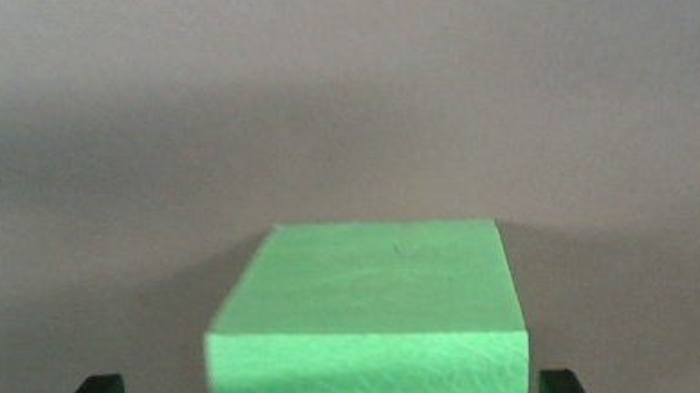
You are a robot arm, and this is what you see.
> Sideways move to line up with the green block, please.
0.8 cm right
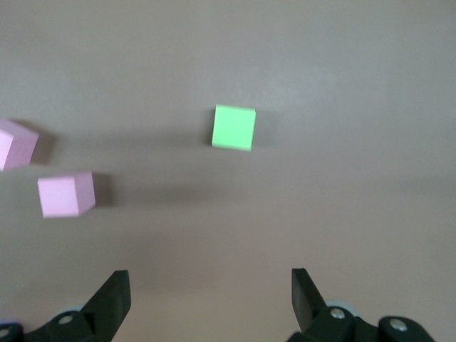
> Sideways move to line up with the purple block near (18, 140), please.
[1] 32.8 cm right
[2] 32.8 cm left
[2] 32.8 cm left
